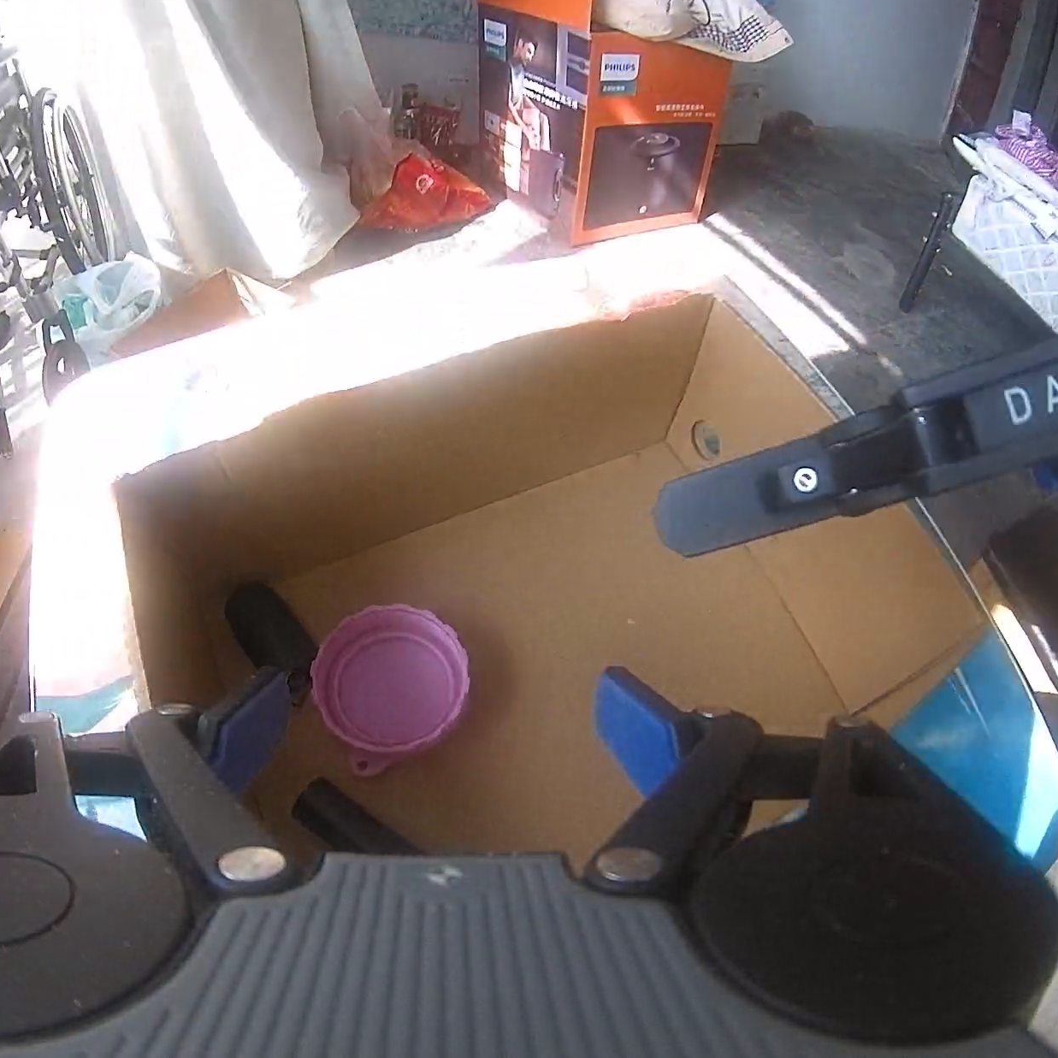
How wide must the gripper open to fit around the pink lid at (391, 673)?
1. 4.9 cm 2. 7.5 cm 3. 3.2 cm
2. 7.5 cm
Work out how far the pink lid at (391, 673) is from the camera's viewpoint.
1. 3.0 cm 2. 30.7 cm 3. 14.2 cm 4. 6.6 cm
2. 30.7 cm
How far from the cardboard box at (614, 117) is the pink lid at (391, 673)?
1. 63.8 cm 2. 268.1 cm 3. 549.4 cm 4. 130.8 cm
4. 130.8 cm
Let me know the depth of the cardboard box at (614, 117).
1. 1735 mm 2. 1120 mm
2. 1120 mm
